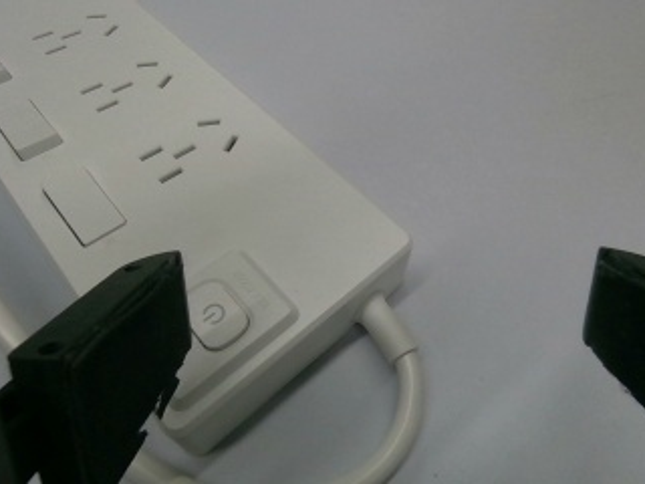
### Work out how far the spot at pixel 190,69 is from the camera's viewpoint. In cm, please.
It's 17.7 centimetres away.

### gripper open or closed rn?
It's open, with the two fingers well apart.

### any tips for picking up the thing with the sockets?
Grip it by the sides of its body, keep off the switches, and don't pull on the cord.

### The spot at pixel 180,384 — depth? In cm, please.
Depth: 10.7 centimetres.

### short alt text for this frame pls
White power strip between dark gripper fingers

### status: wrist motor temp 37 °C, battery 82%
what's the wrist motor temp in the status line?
The wrist motor is at 37 °C.

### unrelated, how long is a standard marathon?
About 42.2 km

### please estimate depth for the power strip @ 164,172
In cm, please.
About 14.6 centimetres.

